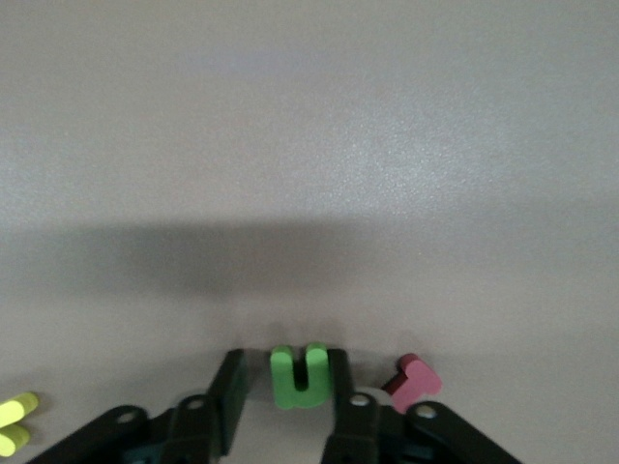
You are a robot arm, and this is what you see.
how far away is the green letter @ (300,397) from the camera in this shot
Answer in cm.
14.9 centimeters

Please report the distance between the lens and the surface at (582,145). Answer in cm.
14.8 centimeters

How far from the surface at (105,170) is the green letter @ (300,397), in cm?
12.0 centimeters

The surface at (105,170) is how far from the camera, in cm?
14.8 centimeters

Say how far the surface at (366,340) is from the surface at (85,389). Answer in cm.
11.8 centimeters

